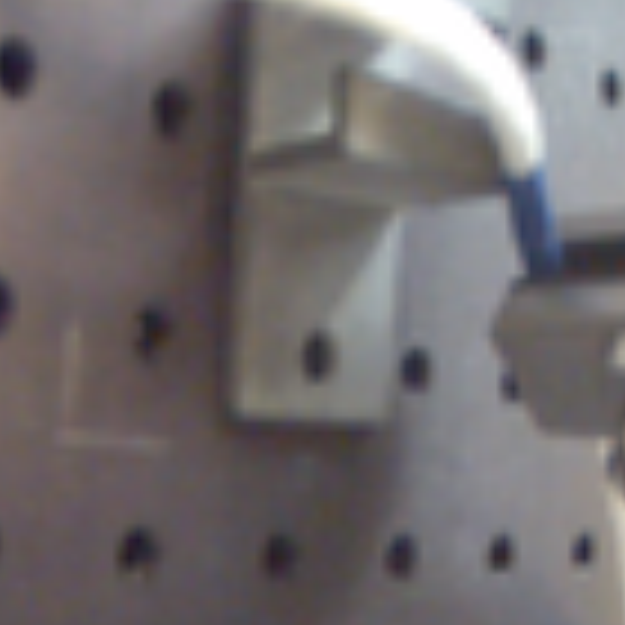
point (290, 486) depth (centimeters): 15
point (129, 308) z-depth (centimeters): 13
point (370, 468) camera range (centimeters): 15
closer to viewer point (584, 191) vs point (281, 352): point (281, 352)
